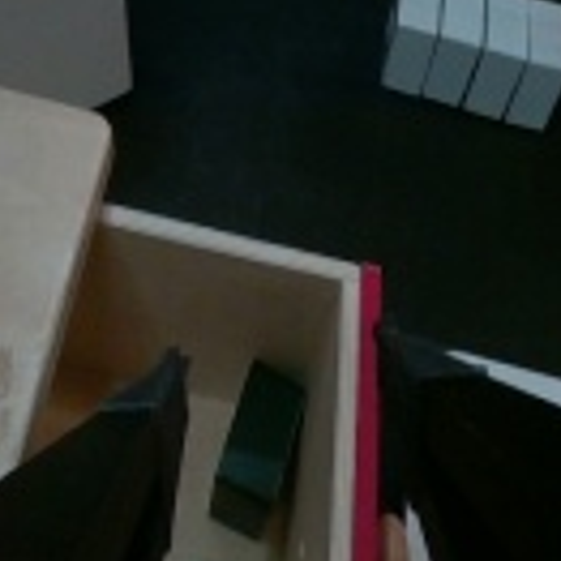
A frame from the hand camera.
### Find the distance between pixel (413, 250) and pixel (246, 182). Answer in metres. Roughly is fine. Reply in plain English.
They're about 0.08 m apart.

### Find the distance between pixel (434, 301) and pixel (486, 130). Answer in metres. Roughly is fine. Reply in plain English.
They're about 0.08 m apart.

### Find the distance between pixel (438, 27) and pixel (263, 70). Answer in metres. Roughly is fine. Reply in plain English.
They're about 0.09 m apart.

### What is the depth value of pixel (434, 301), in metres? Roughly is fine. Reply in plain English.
Around 0.29 m.

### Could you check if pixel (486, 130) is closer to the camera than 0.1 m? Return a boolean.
False

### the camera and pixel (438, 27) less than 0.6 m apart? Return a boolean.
True

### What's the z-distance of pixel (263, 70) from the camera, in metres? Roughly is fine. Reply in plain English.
Approximately 0.33 m.

